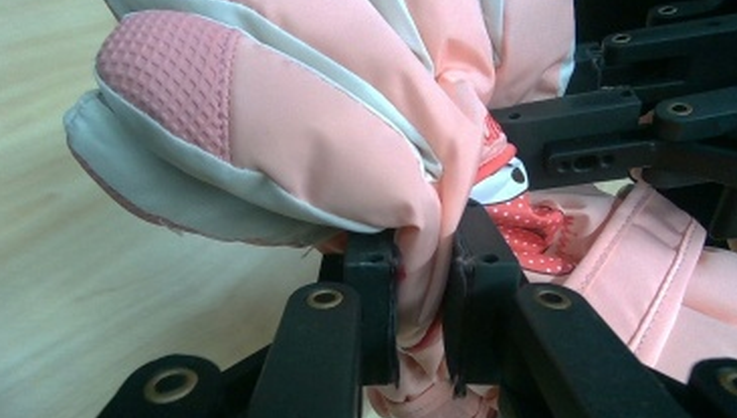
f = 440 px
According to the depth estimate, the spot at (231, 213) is 3.2 inches from the camera.
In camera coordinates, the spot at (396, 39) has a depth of 3.2 inches.
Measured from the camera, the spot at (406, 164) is 3.1 inches away.
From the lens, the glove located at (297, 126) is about 2.9 inches away.
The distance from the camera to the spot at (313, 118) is 2.9 inches.
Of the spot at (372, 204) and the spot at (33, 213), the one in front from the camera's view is the spot at (372, 204).
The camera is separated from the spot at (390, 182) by 3.1 inches.
